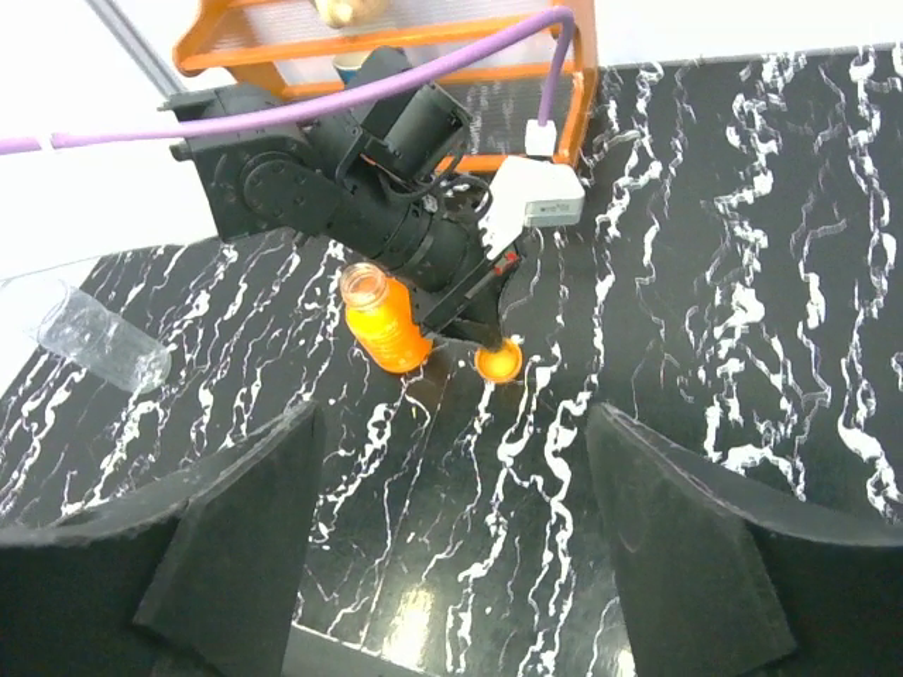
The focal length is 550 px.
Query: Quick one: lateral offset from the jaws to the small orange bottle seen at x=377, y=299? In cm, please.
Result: 6.5 cm to the left or so.
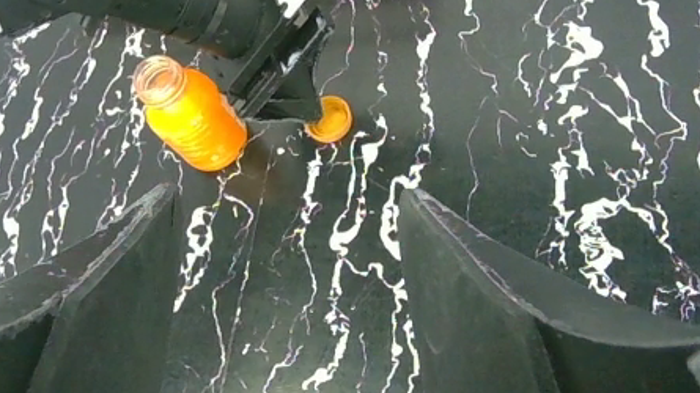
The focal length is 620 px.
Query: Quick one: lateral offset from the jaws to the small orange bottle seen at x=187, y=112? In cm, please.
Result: 7.8 cm to the left or so.
